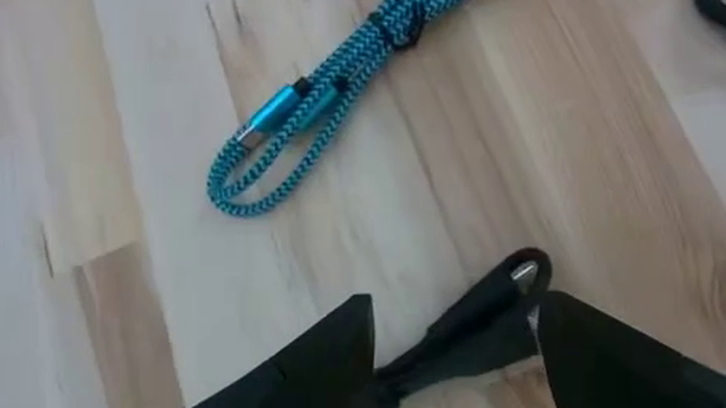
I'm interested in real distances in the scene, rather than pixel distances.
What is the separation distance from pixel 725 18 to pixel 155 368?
0.690 feet

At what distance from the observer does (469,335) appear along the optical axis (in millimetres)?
141

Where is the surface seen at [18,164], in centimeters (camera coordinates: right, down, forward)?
(-13.1, -1.5, 21.0)

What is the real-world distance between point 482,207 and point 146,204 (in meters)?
0.118

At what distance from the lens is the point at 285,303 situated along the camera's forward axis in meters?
0.168

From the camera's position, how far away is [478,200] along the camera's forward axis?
15.9cm

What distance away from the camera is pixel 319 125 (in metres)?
0.178

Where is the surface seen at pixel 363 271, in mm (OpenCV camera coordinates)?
(1, 21, 163)

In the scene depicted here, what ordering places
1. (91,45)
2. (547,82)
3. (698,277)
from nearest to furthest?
(698,277) → (547,82) → (91,45)

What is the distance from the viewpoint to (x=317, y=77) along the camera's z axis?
170 mm

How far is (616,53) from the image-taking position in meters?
0.158

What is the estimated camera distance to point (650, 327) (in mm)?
137

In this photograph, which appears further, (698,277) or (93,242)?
(93,242)

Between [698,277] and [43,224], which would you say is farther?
[43,224]

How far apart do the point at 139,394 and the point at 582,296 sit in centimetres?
14.4

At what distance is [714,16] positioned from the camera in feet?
0.493

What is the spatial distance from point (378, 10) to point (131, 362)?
142 mm
